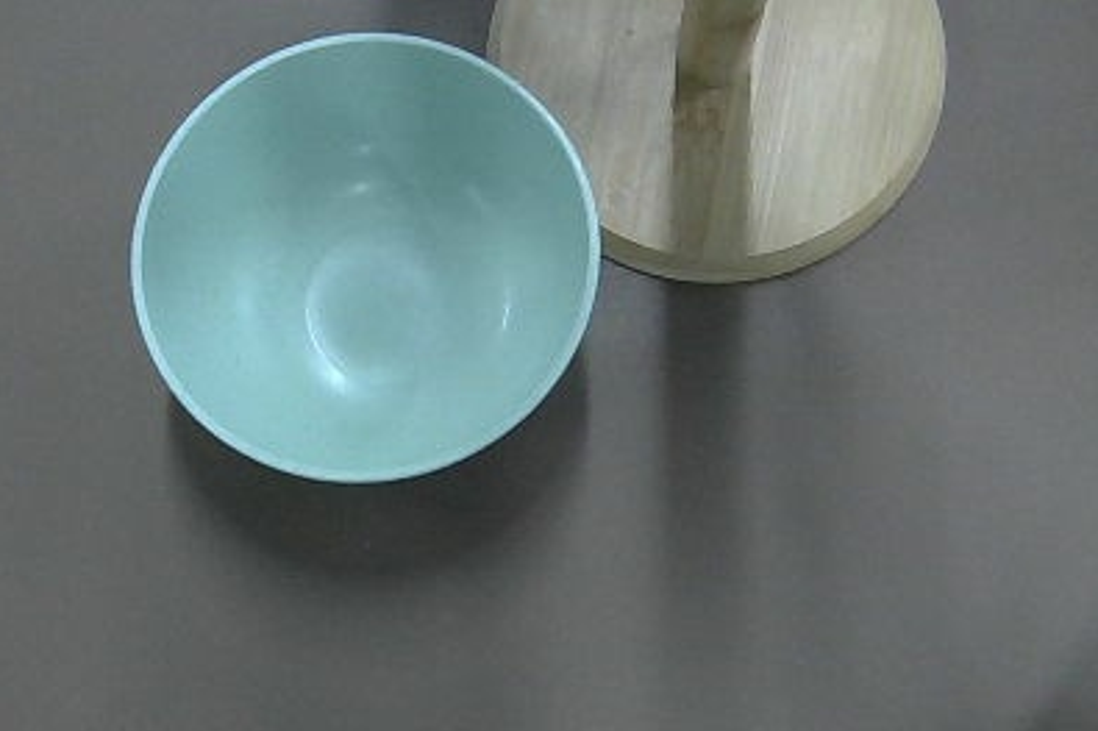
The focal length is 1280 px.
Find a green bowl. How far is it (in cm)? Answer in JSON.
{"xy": [371, 240], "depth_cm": 41.5}
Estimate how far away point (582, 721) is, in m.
0.39
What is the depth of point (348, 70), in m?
0.39
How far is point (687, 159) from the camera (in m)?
0.41
